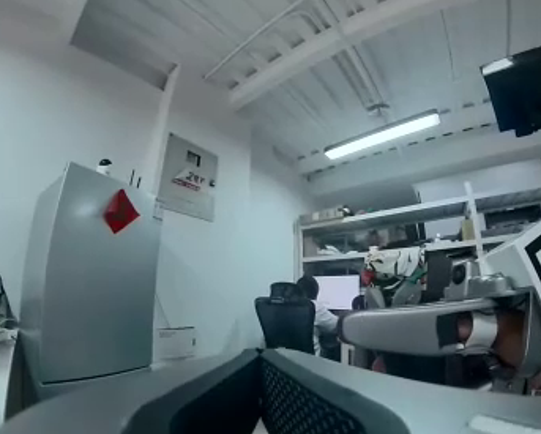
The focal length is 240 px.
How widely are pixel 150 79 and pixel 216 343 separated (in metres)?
2.283

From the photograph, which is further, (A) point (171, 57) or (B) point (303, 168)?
(B) point (303, 168)

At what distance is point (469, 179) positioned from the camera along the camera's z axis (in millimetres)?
2799

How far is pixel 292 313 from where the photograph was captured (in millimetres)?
1648

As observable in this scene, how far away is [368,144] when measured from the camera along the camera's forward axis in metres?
2.299

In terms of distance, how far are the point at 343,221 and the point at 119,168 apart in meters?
2.334

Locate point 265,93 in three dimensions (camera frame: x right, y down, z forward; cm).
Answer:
(-4.1, -126.0, 231.0)

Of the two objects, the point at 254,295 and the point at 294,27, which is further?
the point at 254,295

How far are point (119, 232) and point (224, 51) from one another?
5.716 feet

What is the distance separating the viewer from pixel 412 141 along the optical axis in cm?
293.9

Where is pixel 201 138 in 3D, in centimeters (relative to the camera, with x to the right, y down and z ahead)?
(-56.9, -66.1, 189.2)

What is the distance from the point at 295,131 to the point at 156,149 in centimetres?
181.5

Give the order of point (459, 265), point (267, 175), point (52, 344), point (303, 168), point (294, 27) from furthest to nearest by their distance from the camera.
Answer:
point (303, 168), point (267, 175), point (294, 27), point (52, 344), point (459, 265)

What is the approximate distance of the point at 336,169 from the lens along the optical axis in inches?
144.66

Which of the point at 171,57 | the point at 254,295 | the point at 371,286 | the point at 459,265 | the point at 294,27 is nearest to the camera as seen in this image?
the point at 459,265

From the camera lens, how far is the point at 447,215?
7.878 ft

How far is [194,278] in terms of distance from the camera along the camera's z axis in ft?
5.233

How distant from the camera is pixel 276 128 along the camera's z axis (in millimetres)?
2856

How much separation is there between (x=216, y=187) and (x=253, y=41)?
1241 mm

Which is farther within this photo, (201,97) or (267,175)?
(267,175)

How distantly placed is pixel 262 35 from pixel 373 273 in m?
1.899

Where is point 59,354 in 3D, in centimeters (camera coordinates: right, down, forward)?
(-76.7, 48.6, 59.8)

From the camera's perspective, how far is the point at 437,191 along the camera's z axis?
10.038ft
